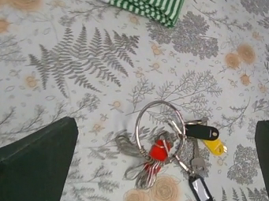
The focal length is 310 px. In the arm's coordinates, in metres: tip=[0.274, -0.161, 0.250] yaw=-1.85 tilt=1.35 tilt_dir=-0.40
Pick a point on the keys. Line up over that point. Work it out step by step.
Keys: pixel (196, 161)
Spot straight below the gripper: (71, 186)
Error right in the picture ≈ 0.162 m
Error up in the picture ≈ 0.042 m
Picture right, in the arm's axes = (cos(yaw), sin(yaw)) = (cos(-1.85), sin(-1.85)) = (-0.276, -0.961)
Picture up, in the arm's axes = (-sin(yaw), cos(yaw)) = (0.961, -0.276)
Move = error right · picture right + error up · picture up = 0.162 · (-0.276, -0.961) + 0.042 · (0.961, -0.276) = (-0.004, -0.167) m
New position = tip + move = (0.274, -0.161) + (-0.004, -0.167) = (0.270, -0.328) m
Length of the move = √((-0.004)² + (-0.167)²) = 0.167 m
Lined up to begin with (within 0.02 m)? 0.167 ≥ 0.02, so no
